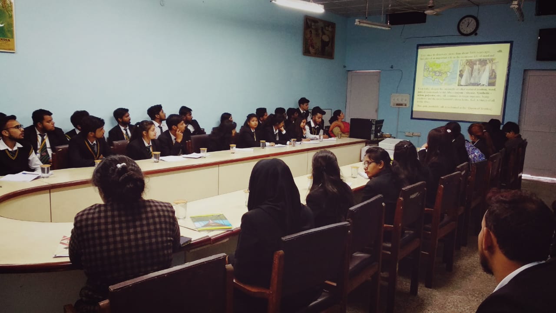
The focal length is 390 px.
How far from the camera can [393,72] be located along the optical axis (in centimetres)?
935

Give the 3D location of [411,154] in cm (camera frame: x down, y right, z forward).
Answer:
(-1, 112, 326)

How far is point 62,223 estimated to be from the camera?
227cm

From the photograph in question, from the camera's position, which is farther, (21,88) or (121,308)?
(21,88)

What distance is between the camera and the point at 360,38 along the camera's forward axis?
977cm

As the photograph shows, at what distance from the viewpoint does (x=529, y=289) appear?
3.14 feet

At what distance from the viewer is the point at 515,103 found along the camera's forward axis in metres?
7.90

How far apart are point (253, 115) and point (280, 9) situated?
304 cm

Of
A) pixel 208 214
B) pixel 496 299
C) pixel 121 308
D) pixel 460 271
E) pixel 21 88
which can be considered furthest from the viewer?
pixel 21 88

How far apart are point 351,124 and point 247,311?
5.86 m

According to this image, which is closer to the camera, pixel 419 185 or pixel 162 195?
pixel 419 185

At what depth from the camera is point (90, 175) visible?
142 inches

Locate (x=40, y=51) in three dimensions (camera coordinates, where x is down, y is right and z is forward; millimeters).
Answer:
(-1331, -3017, 4914)

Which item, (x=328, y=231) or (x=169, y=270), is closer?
(x=169, y=270)

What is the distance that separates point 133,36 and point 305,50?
4.13 meters

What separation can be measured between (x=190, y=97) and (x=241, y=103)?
123cm

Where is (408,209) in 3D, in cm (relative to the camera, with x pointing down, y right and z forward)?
(36, 87, 259)

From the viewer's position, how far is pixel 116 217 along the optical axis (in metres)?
1.62

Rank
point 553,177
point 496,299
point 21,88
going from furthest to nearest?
point 553,177, point 21,88, point 496,299

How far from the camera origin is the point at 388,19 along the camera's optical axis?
29.6 feet

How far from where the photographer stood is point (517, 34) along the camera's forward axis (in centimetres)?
777

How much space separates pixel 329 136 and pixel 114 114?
160 inches

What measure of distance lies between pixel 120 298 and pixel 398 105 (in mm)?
8962
